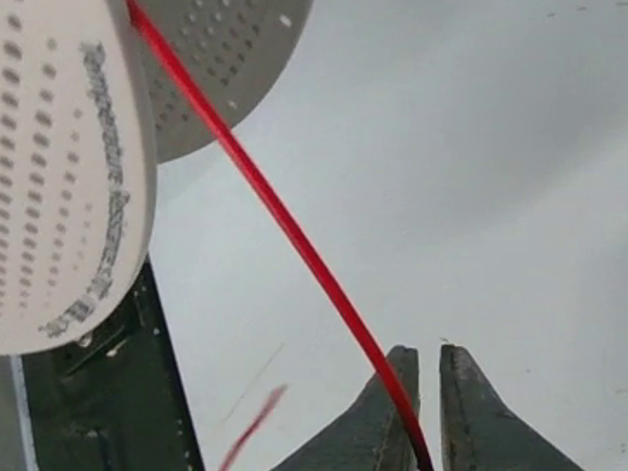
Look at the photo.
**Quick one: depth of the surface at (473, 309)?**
Roughly 33.6 cm from the viewpoint.

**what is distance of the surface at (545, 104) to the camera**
I'd say 34.2 cm.

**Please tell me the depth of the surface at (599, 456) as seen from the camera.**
Depth: 28.2 cm.

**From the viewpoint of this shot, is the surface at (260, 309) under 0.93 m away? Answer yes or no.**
Yes.

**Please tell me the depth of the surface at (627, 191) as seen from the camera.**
30.5 cm from the camera.

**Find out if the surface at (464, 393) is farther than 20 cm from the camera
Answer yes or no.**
No.

